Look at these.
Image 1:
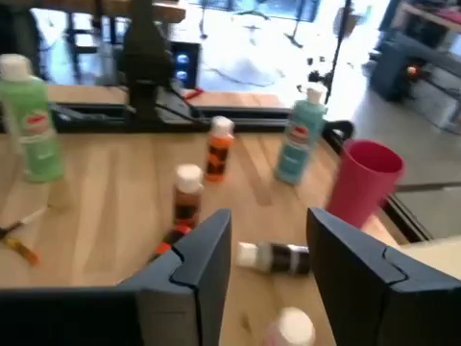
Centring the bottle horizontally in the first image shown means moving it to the right.
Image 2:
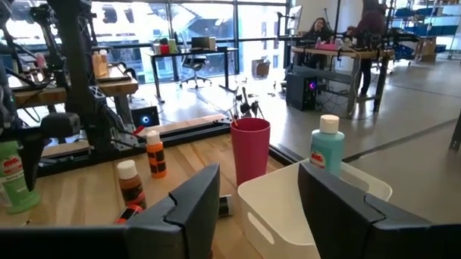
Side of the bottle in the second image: right.
